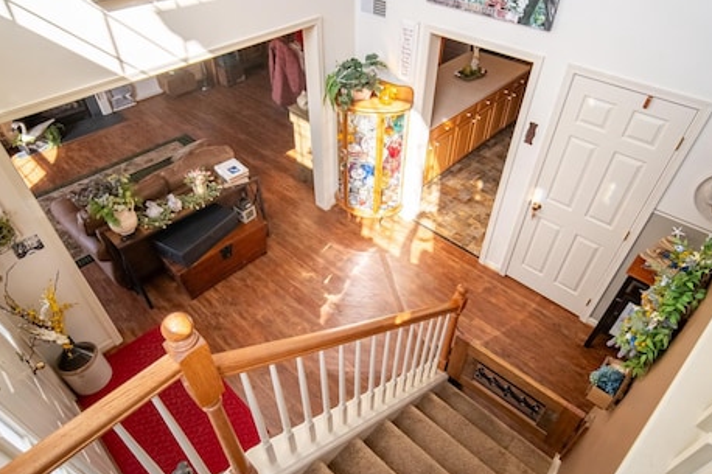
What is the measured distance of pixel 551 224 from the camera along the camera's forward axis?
3.82 m

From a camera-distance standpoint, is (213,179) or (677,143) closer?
(677,143)

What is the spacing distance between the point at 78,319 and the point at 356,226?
9.39 feet

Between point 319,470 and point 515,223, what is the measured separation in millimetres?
2929

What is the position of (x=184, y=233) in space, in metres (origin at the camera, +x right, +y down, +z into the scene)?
(-1.66, -0.03, 4.19)

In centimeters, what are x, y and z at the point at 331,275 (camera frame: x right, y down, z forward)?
(-25, 40, 454)

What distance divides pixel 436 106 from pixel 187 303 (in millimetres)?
3663

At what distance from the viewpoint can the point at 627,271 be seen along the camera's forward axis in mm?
3414

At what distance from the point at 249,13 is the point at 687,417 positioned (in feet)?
11.8

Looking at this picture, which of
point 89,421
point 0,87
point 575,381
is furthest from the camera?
point 575,381

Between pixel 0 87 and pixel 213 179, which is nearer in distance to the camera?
pixel 0 87

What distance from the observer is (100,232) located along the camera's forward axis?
401 centimetres

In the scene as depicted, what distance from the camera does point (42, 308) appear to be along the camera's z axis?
314cm

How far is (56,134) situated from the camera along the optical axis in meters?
6.75

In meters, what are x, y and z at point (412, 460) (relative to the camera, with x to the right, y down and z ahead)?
(0.32, 1.24, 2.41)

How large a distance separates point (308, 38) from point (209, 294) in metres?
2.68

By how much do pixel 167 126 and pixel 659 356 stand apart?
24.0 ft

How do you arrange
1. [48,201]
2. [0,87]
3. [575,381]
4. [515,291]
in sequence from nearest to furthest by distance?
[0,87] < [575,381] < [515,291] < [48,201]

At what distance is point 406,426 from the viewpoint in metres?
2.71

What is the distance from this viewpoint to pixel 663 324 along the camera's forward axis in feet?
6.55

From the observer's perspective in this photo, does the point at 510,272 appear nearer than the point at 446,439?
No

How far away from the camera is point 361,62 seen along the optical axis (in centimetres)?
424

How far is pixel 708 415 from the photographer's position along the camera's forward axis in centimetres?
93
